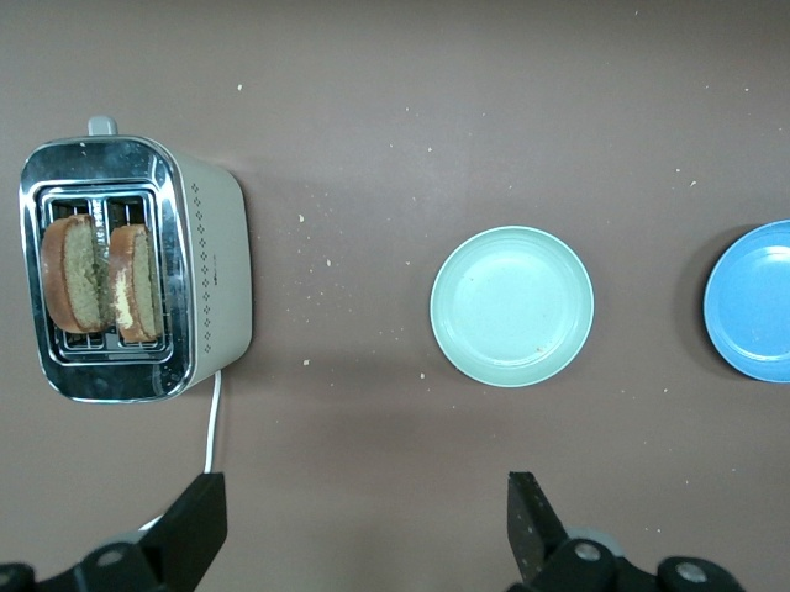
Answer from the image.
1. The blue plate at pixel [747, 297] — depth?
58.0 cm
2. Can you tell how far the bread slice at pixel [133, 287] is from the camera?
39.7 cm
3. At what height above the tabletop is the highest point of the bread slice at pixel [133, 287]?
22.4 cm
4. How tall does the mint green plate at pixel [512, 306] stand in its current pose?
1.6 cm
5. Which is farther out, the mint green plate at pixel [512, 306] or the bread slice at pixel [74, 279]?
The mint green plate
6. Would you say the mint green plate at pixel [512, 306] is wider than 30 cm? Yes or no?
No
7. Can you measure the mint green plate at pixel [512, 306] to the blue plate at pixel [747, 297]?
28.5 cm
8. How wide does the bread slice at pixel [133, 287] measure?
3.9 cm
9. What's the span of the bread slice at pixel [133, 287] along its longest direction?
9.9 cm
